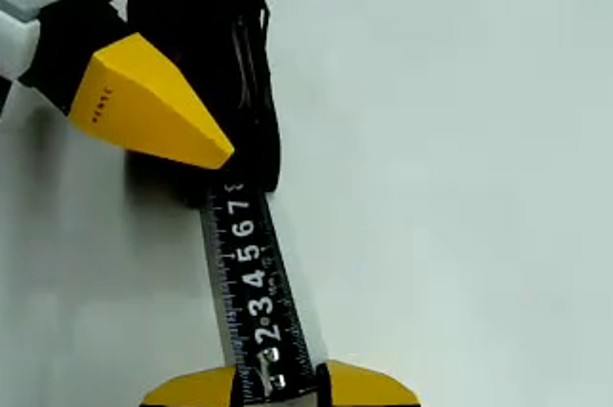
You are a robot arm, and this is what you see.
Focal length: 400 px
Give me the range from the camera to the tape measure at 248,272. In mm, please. around 131 millimeters
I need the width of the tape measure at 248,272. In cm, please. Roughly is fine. around 2 centimeters
